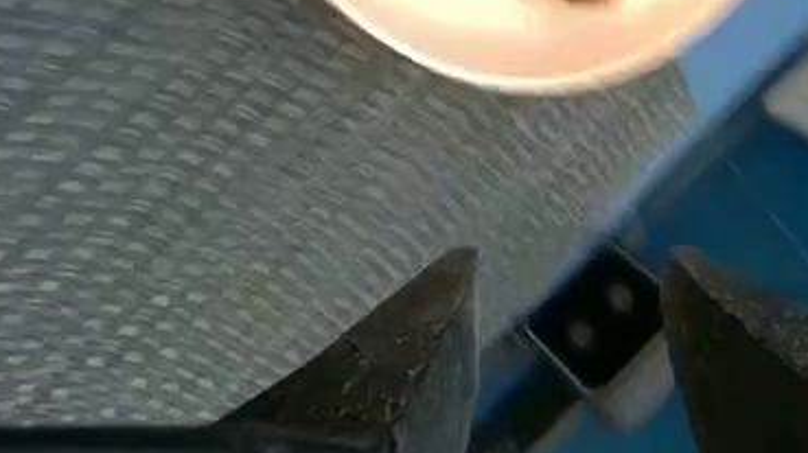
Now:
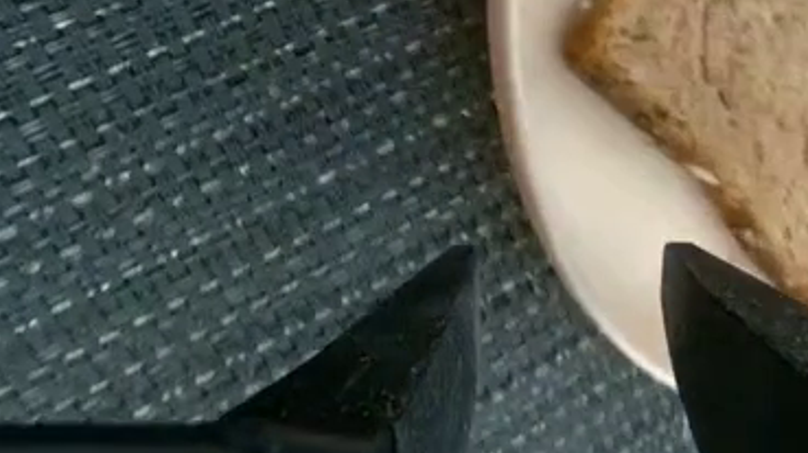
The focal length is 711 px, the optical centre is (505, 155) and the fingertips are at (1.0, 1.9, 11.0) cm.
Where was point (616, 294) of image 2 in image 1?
[422, 29]
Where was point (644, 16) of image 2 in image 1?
out of view
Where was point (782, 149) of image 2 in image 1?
out of view
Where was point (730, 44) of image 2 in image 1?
out of view
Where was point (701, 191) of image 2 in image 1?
out of view
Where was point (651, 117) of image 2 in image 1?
out of view
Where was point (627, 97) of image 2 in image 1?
out of view
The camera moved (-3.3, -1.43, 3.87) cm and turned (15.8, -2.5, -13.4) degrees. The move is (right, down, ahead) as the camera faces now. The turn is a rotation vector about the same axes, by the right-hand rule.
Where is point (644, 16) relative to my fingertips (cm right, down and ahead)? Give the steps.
Match in image 1: out of view, so can't triangulate
Depth ≈ 11.1 cm
Right of the camera = (x − centre x) × depth ÷ focal length = (644 − 505) × 11.1 ÷ 711 = 2.2 cm
Down from the camera = (y − centre y) × depth ÷ focal length = (16 − 155) × 11.1 ÷ 711 = -2.2 cm
From the fingertips = (right, down, depth) − fingertips = (2.2, -2.2, 11.1) − (1.0, 1.9, 11.0) = (1.2, -4.1, 0.1) cm
Between the fingers? no
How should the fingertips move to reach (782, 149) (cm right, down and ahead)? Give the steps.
Match in image 1: out of view, so can't triangulate
Depth ≈ 13.1 cm
Right of the camera = (x − centre x) × depth ÷ focal length = (782 − 505) × 13.1 ÷ 711 = 5.1 cm
Down from the camera = (y − centre y) × depth ÷ focal length = (149 − 155) × 13.1 ÷ 711 = -0.1 cm
From the fingertips = (right, down, depth) − fingertips = (5.1, -0.1, 13.1) − (1.0, 1.9, 11.0) = (4.1, -2.0, 2.1) cm
Between the fingers? no
